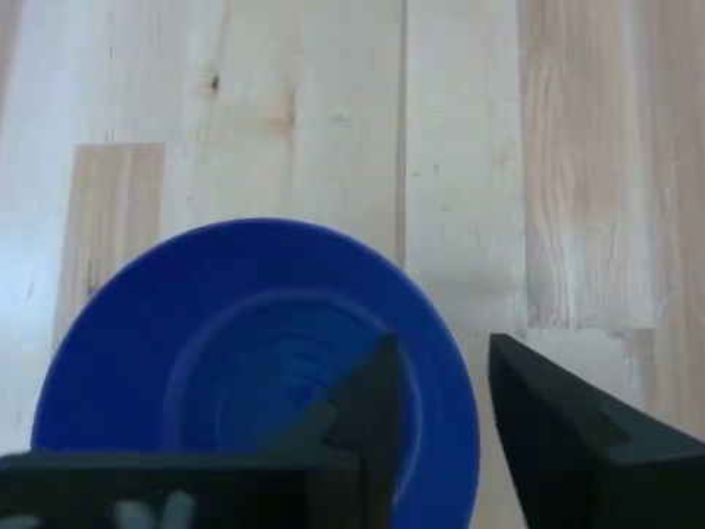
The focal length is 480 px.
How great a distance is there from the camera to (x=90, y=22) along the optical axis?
0.213 metres

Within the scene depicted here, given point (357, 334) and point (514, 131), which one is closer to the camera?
point (357, 334)

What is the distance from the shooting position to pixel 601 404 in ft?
0.221

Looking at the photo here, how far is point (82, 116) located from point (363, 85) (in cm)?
11.6

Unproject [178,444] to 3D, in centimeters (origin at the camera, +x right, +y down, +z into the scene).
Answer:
(-5.5, 5.7, 15.7)

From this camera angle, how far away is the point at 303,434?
6.4 cm

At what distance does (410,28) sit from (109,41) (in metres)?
0.126

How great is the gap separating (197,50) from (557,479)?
203mm

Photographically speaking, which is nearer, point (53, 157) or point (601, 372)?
point (601, 372)

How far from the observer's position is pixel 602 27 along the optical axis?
17.6 centimetres

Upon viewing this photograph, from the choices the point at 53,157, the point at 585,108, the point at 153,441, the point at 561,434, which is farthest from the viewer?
the point at 53,157

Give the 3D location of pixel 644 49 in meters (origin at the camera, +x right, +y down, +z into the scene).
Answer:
(0.112, -0.083, 0.172)

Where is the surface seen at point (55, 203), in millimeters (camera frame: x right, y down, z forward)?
(-117, -24, 200)

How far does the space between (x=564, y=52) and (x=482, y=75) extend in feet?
0.109

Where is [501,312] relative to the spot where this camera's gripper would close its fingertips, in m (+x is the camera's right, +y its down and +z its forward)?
(0.031, -0.003, 0.056)

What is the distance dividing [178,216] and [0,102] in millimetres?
96

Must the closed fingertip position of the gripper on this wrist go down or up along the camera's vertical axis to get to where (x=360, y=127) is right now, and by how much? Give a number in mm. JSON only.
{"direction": "up", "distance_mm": 72}

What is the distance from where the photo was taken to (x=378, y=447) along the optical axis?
0.068 metres

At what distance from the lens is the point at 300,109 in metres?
0.190

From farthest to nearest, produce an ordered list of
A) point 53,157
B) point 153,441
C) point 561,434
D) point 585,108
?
point 53,157 > point 585,108 > point 153,441 > point 561,434

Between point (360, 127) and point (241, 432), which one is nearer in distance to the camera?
point (241, 432)

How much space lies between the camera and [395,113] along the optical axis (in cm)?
18.4

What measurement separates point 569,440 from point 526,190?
123mm

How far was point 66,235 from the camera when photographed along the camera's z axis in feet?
0.645

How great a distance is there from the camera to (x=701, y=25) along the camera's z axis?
0.170 m

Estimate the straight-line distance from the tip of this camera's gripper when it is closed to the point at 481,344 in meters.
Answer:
0.061

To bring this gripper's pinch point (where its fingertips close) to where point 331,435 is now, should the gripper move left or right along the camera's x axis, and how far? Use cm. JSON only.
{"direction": "left", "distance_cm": 2.4}
